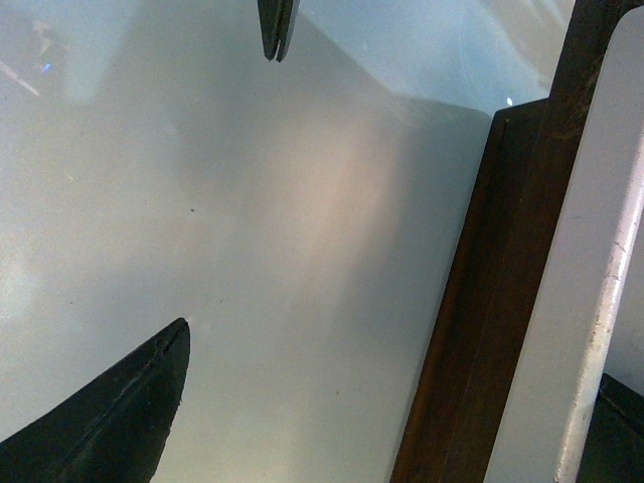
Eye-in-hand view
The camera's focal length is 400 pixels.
What's the sideways correction so the jaws line up with the spot near (594, 303)?
=> 48 mm right
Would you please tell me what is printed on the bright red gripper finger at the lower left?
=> That finger is actually black, not red, and no print is visible.
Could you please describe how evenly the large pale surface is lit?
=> It is lit unevenly, with a soft bright patch near the middle and dimmer areas around it.
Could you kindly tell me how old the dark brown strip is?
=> Sorry, the photo can't show its age.
